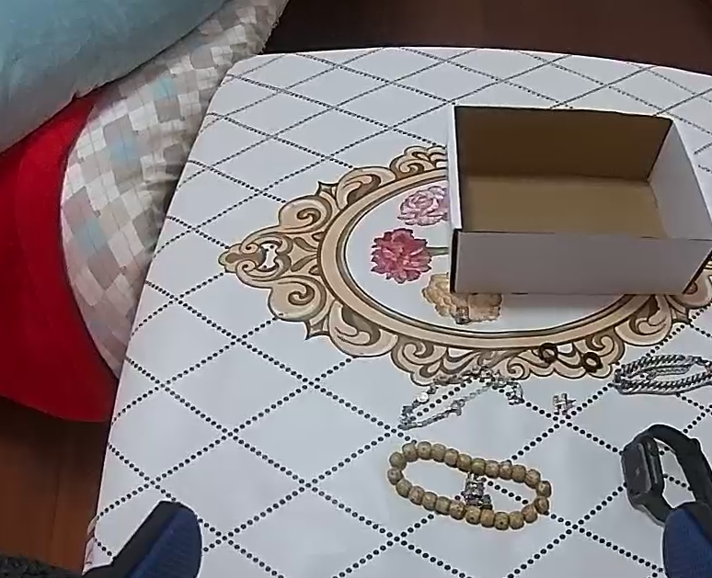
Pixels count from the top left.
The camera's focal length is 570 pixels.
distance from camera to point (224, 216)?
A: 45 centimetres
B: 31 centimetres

A

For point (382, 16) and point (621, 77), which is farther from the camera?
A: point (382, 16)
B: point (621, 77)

A

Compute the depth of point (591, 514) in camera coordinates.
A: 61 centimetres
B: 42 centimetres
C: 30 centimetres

C

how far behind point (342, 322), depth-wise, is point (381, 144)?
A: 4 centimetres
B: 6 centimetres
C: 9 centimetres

C

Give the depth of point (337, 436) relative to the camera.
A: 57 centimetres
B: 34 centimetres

B

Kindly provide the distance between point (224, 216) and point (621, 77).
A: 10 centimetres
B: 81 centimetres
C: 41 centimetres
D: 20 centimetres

C

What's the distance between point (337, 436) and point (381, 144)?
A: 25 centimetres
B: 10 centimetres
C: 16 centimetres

A

